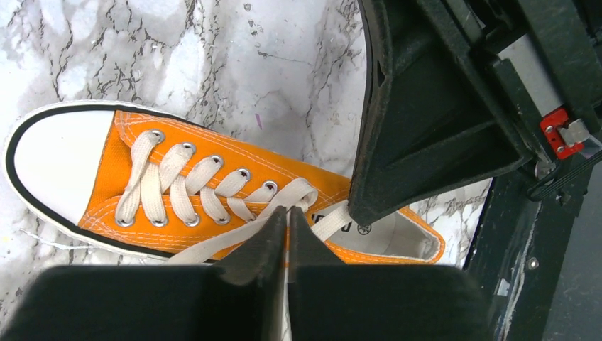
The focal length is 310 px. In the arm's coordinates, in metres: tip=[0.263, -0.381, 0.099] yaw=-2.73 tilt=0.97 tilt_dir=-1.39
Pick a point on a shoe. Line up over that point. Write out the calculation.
Shoe: at (151, 187)
Going straight down, the gripper lands at: (257, 206)
Offset right in the image ~ -0.066 m
Offset up in the image ~ 0.012 m
Image right, in the arm's axes = (cos(yaw), sin(yaw)) = (cos(-2.73), sin(-2.73)) = (-0.916, -0.400)
Image up, in the arm's axes = (-sin(yaw), cos(yaw)) = (0.400, -0.916)
Move = offset right * image right + offset up * image up = -0.066 * (-0.916, -0.400) + 0.012 * (0.400, -0.916) = (0.065, 0.015) m
New position = tip + move = (0.263, -0.381) + (0.065, 0.015) = (0.328, -0.366) m
Distance to move = sqrt(0.065**2 + 0.015**2) = 0.067 m
Lined up before moving (within 0.02 m)? 0.067 >= 0.02, so no
